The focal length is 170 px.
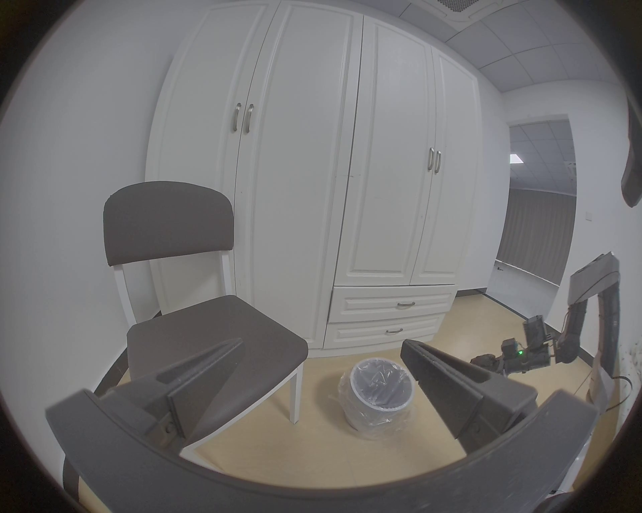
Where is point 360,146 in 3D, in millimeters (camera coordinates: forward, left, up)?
(572, -149, 415)

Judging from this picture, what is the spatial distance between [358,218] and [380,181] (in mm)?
175

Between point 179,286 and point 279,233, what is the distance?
48.3 centimetres

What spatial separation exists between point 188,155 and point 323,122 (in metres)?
0.497

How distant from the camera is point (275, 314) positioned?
71.7 centimetres

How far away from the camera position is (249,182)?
0.545 meters

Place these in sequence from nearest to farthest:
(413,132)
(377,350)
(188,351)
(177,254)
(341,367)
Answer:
(188,351) < (177,254) < (413,132) < (341,367) < (377,350)

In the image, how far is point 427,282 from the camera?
32.58 inches

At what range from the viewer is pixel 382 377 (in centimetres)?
55.5

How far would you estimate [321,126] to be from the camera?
52.8cm

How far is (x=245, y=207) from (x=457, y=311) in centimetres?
198.7

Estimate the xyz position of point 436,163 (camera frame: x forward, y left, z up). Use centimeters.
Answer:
(63.7, -52.6, 42.7)

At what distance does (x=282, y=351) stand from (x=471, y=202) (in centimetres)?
111.3

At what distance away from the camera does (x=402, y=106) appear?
0.539 metres

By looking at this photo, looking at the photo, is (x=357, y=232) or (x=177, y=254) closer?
(x=177, y=254)

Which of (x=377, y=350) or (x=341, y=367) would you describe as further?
(x=377, y=350)

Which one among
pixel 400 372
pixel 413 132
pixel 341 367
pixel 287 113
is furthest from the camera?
pixel 341 367

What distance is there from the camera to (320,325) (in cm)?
77.7

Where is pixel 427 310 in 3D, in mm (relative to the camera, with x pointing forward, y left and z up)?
(870, -611, -307)

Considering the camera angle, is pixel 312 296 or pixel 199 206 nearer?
pixel 199 206

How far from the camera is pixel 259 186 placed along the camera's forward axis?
557 mm

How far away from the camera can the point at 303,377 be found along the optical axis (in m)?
0.721
